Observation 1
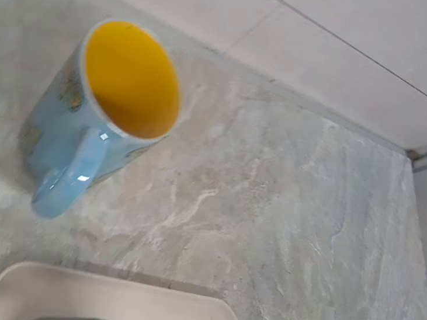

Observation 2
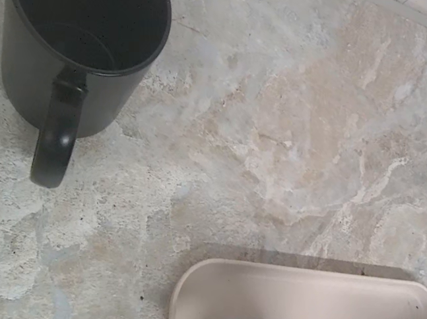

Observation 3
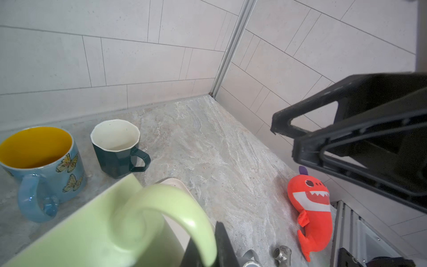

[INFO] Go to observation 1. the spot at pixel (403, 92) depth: 0.738 m
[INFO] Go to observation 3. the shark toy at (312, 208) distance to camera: 0.425 m
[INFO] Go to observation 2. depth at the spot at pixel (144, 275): 0.300 m
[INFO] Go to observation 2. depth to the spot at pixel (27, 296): 0.266 m
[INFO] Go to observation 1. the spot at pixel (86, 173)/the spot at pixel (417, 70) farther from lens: the spot at pixel (417, 70)
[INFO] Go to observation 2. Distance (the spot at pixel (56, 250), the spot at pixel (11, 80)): 0.100 m
